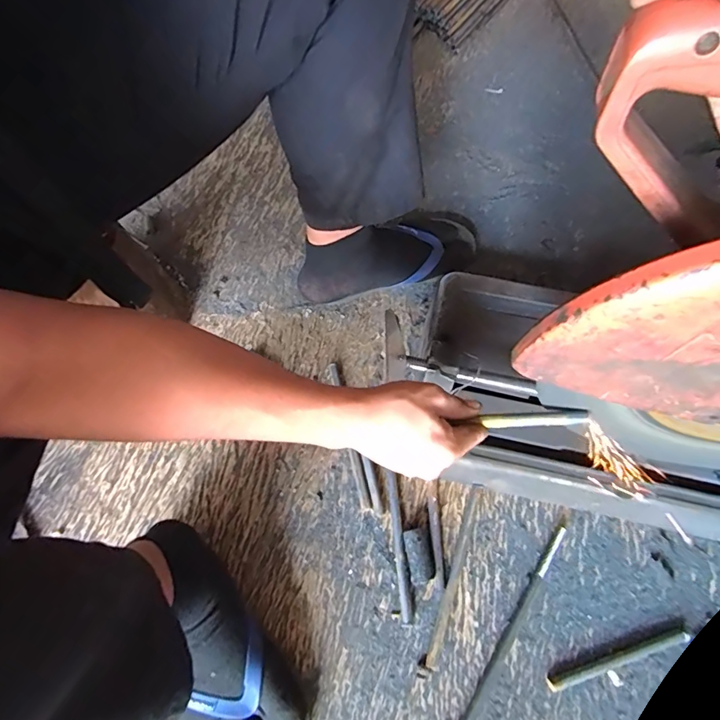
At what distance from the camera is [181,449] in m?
0.586

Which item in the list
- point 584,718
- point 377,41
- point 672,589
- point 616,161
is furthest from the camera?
point 672,589

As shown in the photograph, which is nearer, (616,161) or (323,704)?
(616,161)

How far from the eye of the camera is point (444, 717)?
46.7 centimetres

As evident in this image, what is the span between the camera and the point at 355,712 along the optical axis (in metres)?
0.468

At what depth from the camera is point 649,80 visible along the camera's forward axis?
0.217 m

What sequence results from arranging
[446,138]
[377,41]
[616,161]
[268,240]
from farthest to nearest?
[446,138] → [268,240] → [377,41] → [616,161]

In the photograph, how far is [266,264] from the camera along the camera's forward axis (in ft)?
2.309

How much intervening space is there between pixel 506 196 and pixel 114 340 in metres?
0.664

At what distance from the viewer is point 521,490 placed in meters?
0.541

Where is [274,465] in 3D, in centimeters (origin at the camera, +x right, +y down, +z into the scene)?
(-10.7, 13.2, 57.8)

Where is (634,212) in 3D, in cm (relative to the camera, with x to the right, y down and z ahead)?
(42.0, -22.6, 71.2)

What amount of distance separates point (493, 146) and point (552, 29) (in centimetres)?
34.0

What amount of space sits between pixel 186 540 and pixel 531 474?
37.8 centimetres

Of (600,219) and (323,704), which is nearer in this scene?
(323,704)

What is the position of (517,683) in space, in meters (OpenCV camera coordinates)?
(0.164, 0.338, 0.480)

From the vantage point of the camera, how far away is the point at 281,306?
2.208 ft

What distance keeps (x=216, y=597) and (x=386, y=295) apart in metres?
0.440

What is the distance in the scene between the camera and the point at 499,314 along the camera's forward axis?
591mm

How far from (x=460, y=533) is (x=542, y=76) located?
836 mm

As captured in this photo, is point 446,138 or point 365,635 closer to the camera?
point 365,635

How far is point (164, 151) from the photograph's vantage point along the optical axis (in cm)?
40.3

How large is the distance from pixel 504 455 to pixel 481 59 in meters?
0.772
